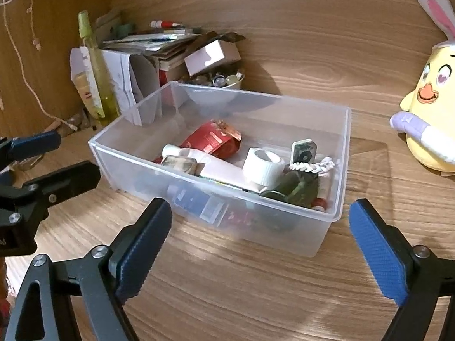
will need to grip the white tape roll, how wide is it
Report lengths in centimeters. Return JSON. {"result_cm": 3.9}
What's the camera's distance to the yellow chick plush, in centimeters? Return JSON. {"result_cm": 21.0}
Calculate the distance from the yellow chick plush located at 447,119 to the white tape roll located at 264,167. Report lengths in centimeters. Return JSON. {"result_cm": 21.6}
